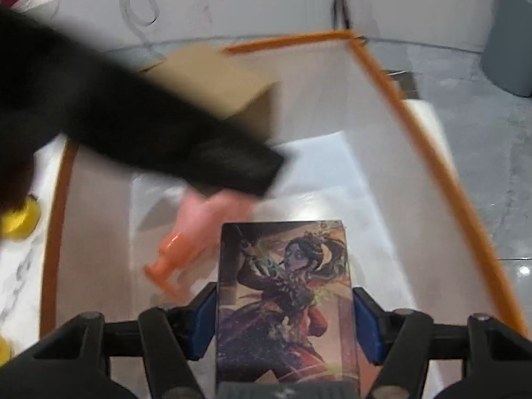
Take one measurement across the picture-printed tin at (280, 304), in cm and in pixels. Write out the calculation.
Physical size ≈ 4.8 cm
Opposite edges: (218, 304), (352, 304)
Apparent size = 352 − 218 = 134 px
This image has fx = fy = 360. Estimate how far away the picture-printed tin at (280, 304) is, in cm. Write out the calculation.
Distance = focal length × physical size / apparent size = 360 × 4.8 / 134 = 12.9 cm
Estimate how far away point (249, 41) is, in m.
1.19
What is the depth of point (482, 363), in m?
0.07
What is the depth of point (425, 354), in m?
0.07
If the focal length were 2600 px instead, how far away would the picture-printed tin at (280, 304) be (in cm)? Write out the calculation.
Distance = focal length × physical size / apparent size = 2600 × 4.8 / 134 = 93.1 cm
